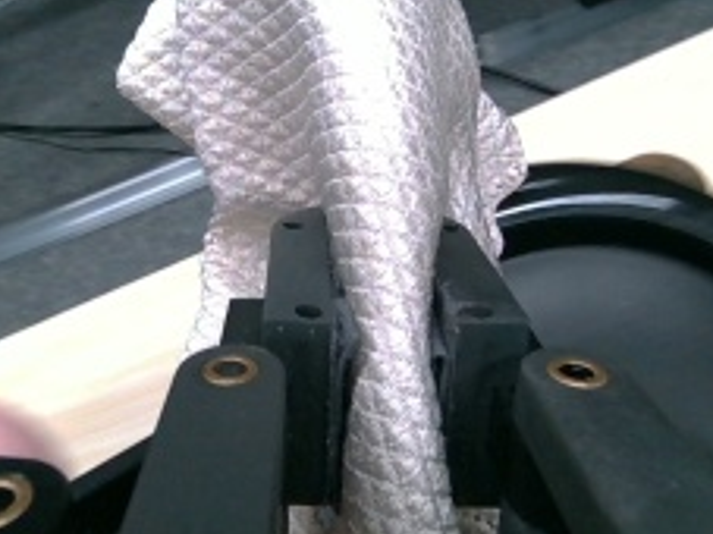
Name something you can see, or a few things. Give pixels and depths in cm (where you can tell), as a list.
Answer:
- board (711,312)
- white quilted cloth (334,124): 9.2 cm

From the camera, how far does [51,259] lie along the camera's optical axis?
1.178 metres

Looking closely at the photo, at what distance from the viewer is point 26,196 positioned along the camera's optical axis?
4.117 feet

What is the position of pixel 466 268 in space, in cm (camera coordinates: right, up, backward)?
(1.4, 0.0, -9.3)

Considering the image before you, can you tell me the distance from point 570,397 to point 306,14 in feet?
0.203

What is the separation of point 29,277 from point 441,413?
1227 millimetres

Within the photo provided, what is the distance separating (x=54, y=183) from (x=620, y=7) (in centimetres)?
112.5

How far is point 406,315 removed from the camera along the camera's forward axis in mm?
86

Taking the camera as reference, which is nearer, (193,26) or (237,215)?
(193,26)

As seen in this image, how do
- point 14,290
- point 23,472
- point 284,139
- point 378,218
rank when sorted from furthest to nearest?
point 14,290, point 284,139, point 378,218, point 23,472

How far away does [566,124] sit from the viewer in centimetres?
41.5

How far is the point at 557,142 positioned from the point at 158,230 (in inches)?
35.97

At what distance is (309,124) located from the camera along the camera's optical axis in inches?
4.07

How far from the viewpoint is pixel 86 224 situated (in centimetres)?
120.6

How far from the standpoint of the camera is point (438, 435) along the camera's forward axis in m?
0.084

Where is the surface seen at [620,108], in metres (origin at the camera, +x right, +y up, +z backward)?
(0.157, 0.096, -0.416)

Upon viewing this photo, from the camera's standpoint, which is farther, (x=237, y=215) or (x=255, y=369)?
(x=237, y=215)

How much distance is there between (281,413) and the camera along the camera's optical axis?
65mm
